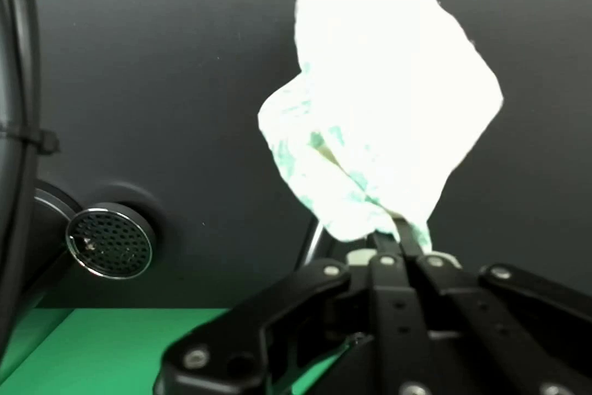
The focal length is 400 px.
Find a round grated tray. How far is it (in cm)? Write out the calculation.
Location: (112, 241)
Opposite edges: (67, 229), (153, 251)
Size in pixels = √((153 - 67)² + (251 - 229)²) = 89 px
Real size ≈ 8.9 cm
Distance = focal length × real size / size in pixels = 400 × 8.9 / 89 = 40.0 cm
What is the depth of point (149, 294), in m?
0.501
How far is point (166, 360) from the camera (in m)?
0.083
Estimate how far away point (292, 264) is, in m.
0.474
